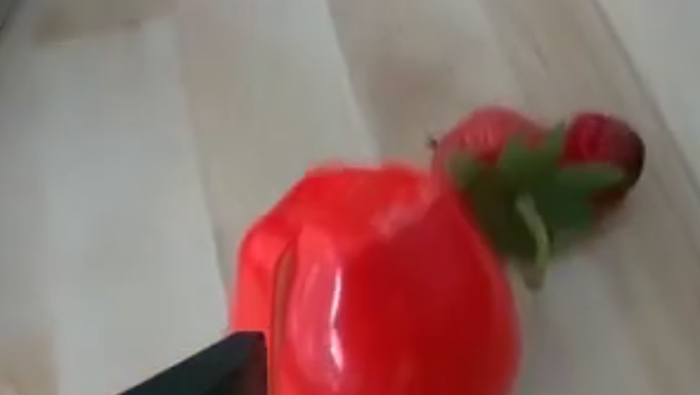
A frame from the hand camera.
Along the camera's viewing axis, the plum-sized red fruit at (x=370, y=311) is 13.8 cm out.
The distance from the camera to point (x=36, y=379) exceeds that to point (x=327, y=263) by 5.3 cm.
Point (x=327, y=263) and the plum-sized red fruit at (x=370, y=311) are 1.1 cm apart.
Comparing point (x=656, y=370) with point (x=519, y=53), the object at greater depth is point (x=519, y=53).
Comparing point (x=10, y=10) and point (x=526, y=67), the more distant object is point (x=10, y=10).
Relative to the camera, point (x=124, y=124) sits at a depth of 22.4 cm.
